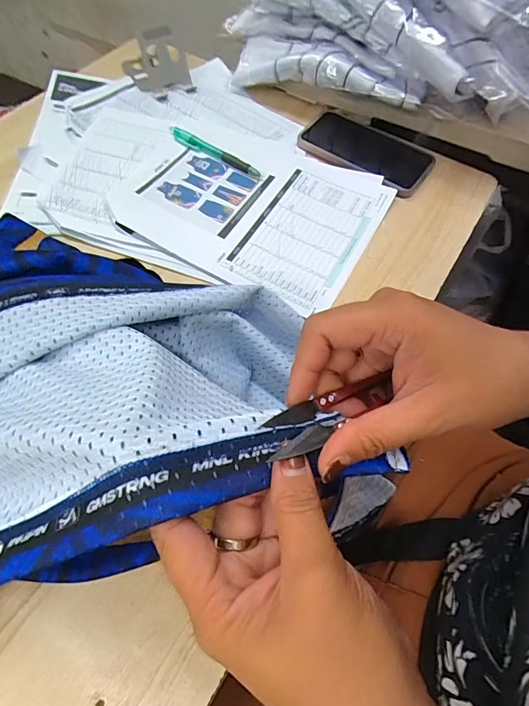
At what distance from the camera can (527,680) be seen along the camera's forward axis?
162 mm

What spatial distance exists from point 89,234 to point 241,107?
0.301m

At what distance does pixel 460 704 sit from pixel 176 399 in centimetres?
23.2

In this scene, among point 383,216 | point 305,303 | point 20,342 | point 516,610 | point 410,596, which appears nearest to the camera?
point 516,610

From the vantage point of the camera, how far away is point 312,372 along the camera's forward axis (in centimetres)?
18.5

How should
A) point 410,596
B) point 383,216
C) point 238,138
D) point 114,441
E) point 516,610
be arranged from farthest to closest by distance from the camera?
1. point 238,138
2. point 383,216
3. point 410,596
4. point 516,610
5. point 114,441

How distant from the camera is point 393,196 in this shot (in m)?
0.477

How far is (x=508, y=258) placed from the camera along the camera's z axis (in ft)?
2.762

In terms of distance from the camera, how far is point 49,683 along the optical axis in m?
0.259

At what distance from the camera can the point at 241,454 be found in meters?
0.176

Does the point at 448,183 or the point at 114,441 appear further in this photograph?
the point at 448,183

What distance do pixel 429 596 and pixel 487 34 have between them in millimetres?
533

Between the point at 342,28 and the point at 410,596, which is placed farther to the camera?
the point at 342,28

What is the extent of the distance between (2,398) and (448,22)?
549mm

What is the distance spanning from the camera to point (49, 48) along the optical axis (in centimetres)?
176.2

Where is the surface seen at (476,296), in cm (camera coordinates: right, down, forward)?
(46.8, -12.5, 87.9)

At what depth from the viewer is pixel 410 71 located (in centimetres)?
45.8

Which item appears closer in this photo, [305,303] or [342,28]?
[305,303]

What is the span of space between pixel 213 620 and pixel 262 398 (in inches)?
8.63

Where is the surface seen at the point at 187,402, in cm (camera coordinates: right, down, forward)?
(-4.5, 2.9, 23.5)

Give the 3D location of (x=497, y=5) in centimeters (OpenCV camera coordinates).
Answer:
(22.1, -33.0, 37.8)

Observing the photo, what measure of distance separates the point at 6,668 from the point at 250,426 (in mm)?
253

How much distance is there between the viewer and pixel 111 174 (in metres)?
0.478
